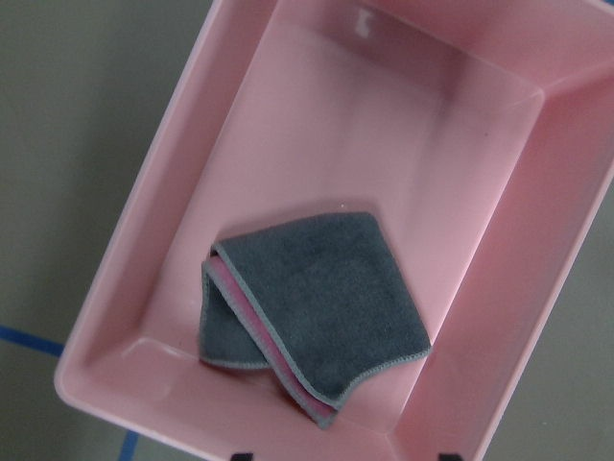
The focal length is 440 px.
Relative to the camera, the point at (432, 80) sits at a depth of 0.345 m.
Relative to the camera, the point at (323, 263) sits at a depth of 0.333 m.
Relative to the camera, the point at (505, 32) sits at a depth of 0.308 m.
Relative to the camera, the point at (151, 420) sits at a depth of 0.258 m.
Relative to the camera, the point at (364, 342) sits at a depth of 0.341 m.
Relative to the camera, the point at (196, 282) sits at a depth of 0.344 m.
